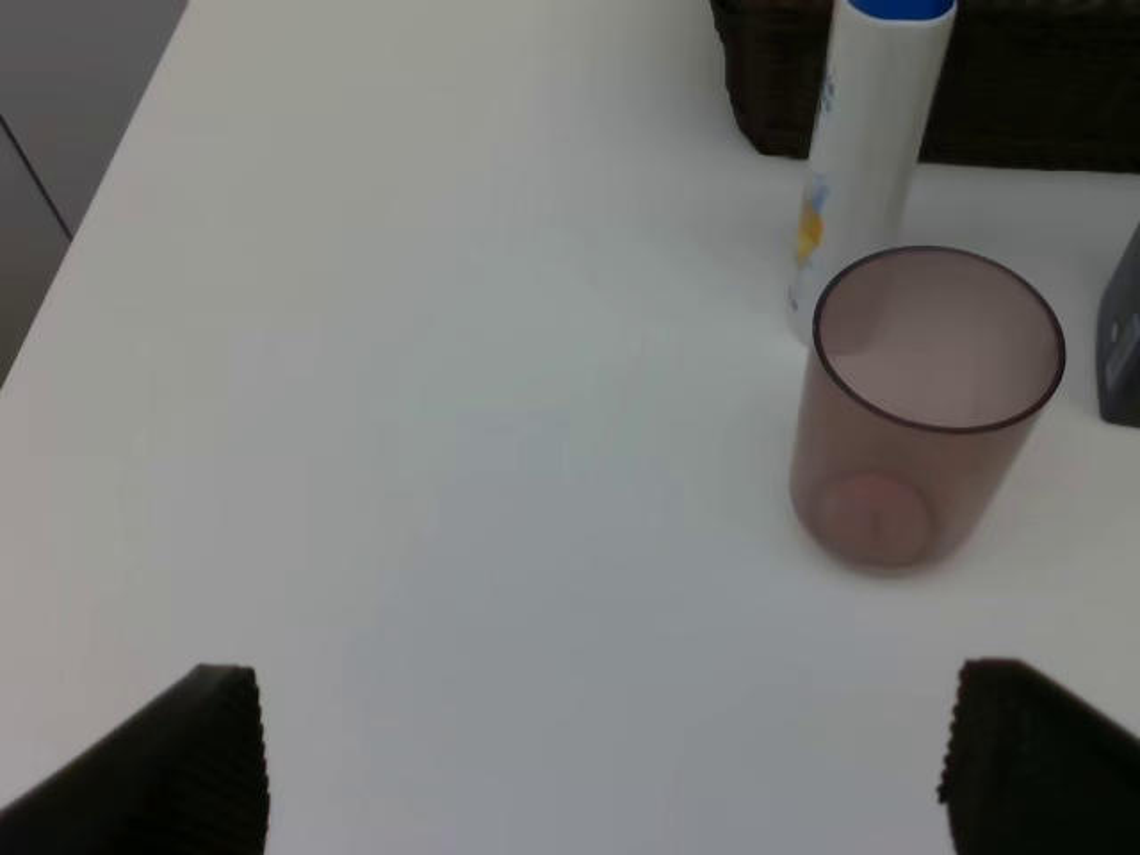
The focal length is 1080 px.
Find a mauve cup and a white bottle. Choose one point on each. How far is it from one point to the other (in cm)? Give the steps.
Mauve cup: at (936, 366), depth ≈ 36.8 cm
White bottle: at (887, 43), depth ≈ 35.0 cm
Gap across the image ≈ 10.5 cm
Depth gap = 36.8 - 35.0 = 1.8 cm
Distance = sqrt(gap across the image^2 + depth gap^2) = sqrt(10.5^2 + 1.8^2) = 10.7 cm
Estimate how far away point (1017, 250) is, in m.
0.47
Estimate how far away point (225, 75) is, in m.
0.57
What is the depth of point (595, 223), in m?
0.49
